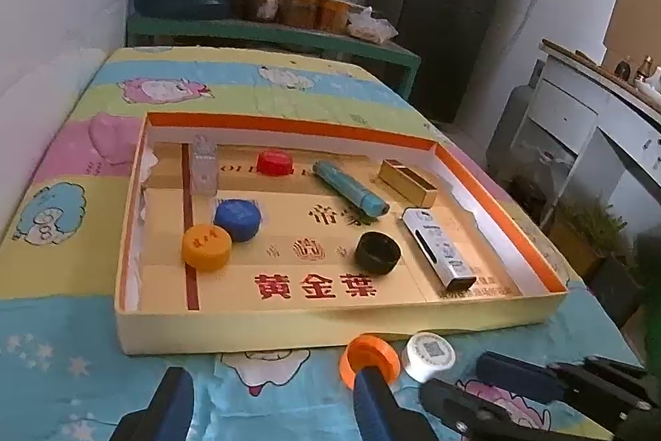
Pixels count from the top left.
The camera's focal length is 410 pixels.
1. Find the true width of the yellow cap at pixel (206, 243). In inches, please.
Approx. 1.1 in.
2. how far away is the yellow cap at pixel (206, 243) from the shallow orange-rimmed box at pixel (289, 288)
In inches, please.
Approx. 2.2 in.
